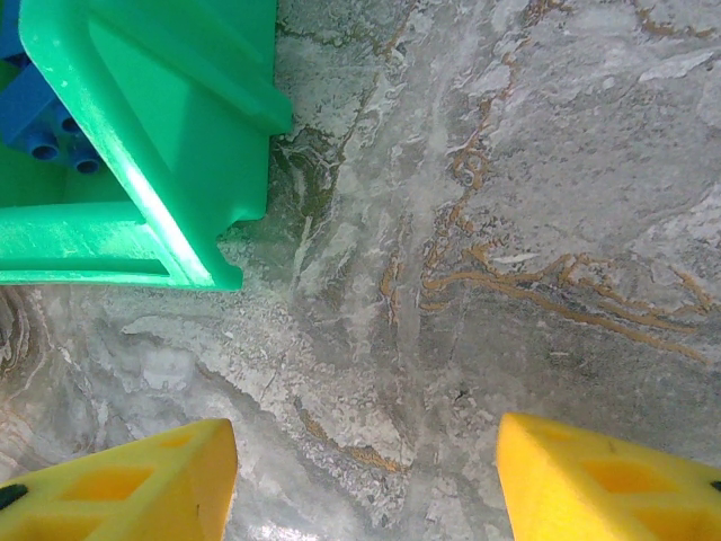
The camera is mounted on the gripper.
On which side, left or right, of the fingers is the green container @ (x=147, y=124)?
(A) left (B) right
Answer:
A
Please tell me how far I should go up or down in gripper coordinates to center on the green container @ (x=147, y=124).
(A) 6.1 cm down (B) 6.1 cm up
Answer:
B
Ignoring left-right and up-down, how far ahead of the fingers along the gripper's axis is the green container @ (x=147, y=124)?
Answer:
2.4 cm
